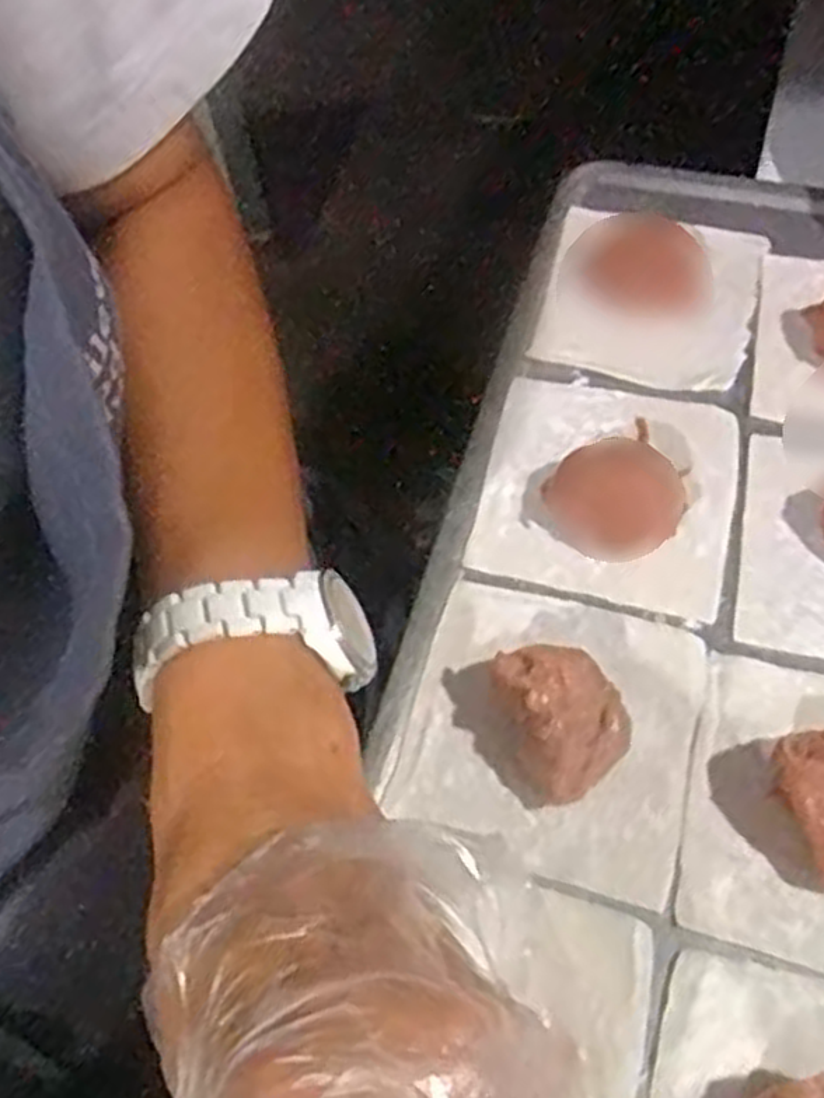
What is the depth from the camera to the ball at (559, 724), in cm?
26.9
